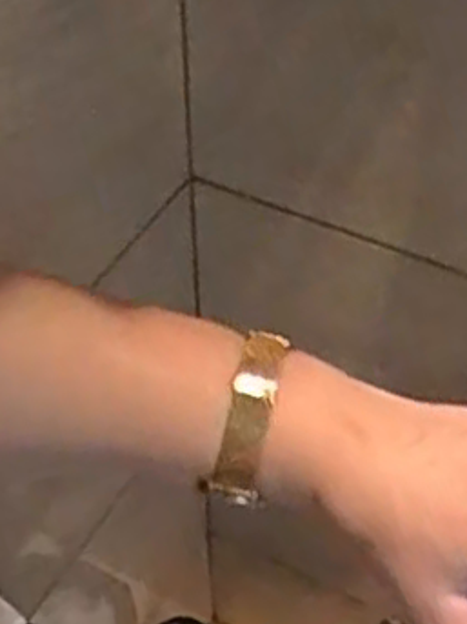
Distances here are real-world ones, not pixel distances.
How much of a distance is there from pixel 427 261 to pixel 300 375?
1.761ft

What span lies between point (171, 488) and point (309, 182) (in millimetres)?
395

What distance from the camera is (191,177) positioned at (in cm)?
94.2

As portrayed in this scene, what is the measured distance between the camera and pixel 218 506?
1.445 m

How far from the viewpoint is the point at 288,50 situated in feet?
2.813

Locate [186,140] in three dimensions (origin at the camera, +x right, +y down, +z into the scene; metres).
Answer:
(-0.040, -0.144, 0.913)

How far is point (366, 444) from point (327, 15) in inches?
20.86

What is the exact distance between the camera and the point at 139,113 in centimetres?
84.2

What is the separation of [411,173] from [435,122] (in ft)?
0.164

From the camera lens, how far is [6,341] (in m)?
0.366

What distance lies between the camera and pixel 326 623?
1.482m

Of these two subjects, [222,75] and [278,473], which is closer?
[278,473]

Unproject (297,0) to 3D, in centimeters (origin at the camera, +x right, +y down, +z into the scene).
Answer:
(4.9, -23.6, 82.2)

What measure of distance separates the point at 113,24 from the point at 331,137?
218mm

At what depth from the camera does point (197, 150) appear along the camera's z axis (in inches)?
36.72

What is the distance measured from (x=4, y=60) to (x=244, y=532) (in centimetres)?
92.2

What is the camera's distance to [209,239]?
97.7 centimetres

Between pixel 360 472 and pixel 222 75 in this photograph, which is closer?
pixel 360 472

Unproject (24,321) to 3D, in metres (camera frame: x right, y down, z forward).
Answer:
(-0.071, 0.003, 0.369)

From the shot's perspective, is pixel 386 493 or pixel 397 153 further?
pixel 397 153

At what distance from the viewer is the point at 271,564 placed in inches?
57.94
